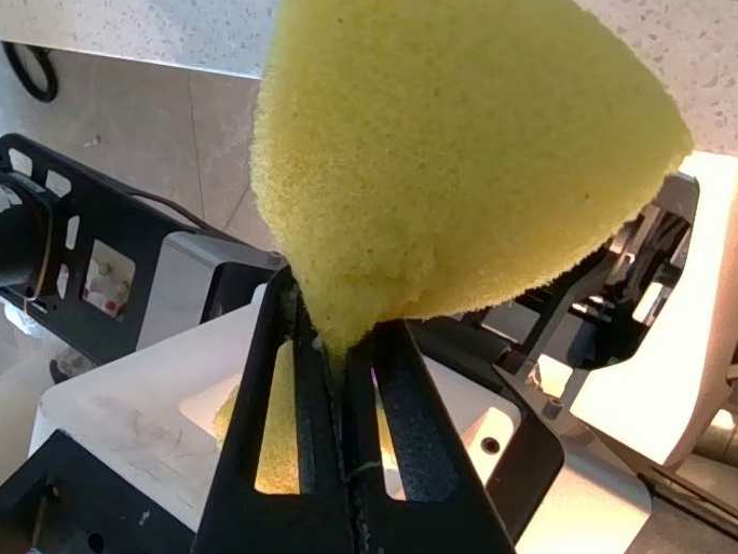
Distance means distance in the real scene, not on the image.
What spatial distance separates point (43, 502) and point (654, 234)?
1.001 m

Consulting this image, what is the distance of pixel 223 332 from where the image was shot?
15.33 inches

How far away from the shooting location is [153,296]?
525 mm

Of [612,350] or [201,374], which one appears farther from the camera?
[612,350]

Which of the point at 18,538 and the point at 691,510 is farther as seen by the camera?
the point at 691,510

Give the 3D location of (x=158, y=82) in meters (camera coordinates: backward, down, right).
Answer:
(-1.592, -0.454, -0.493)

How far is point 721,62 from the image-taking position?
0.970ft

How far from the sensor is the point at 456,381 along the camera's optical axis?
0.449 meters

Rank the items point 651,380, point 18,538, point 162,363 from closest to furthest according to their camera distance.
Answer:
1. point 18,538
2. point 162,363
3. point 651,380

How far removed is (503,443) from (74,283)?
367mm

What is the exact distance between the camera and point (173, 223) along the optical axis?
52.8 centimetres

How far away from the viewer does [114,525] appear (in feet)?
0.807

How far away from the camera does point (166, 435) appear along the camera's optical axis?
288mm

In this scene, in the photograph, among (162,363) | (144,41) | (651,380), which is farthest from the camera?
(651,380)

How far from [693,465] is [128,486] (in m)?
1.191

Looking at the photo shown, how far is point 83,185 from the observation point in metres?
0.549

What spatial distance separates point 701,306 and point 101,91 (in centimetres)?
142.2

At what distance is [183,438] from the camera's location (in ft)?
0.953

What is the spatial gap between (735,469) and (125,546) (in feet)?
4.176

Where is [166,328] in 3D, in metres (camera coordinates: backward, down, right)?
(-0.522, 0.040, -0.157)

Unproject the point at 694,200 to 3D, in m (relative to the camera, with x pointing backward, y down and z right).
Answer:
(-0.932, -0.092, 0.394)

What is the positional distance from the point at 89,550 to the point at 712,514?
33.0 centimetres
